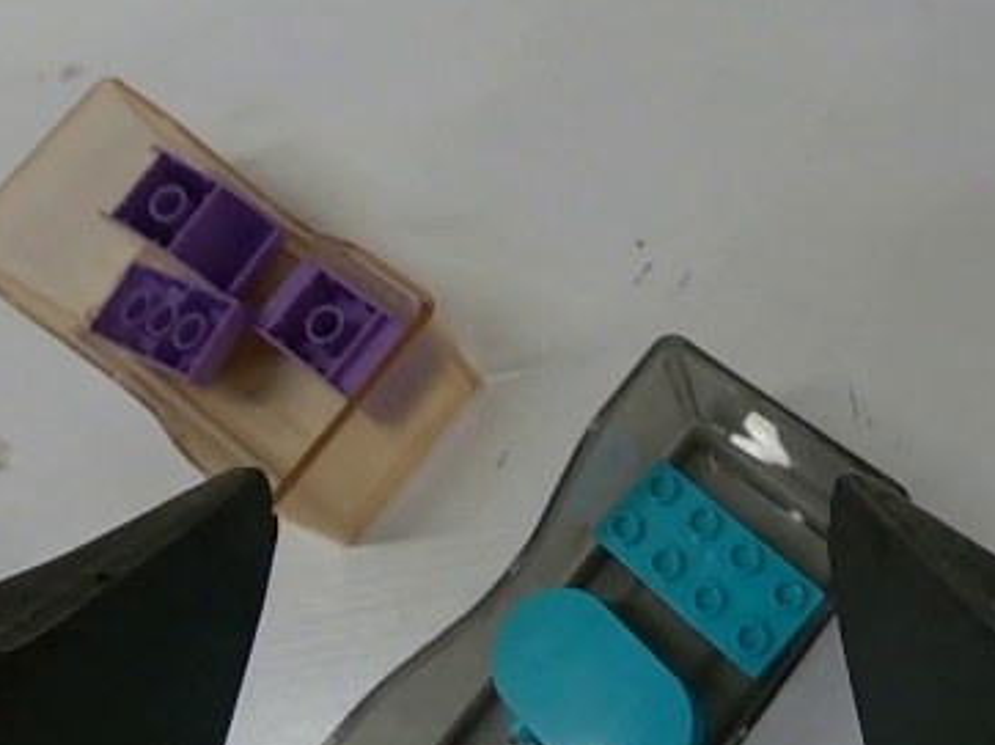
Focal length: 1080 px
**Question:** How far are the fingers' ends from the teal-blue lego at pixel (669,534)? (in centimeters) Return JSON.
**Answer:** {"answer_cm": 16.8}

